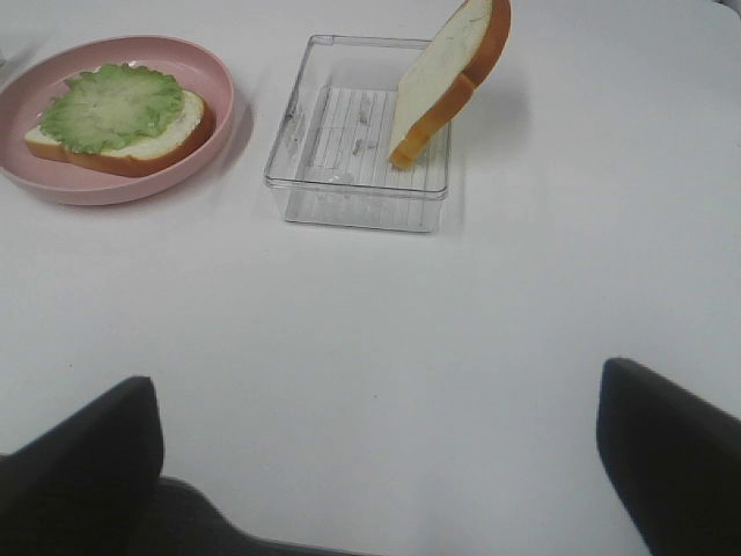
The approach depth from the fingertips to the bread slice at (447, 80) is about 34 cm.
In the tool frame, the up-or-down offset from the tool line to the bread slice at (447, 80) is 4 cm up.
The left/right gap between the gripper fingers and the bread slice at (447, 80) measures 6 cm to the right.
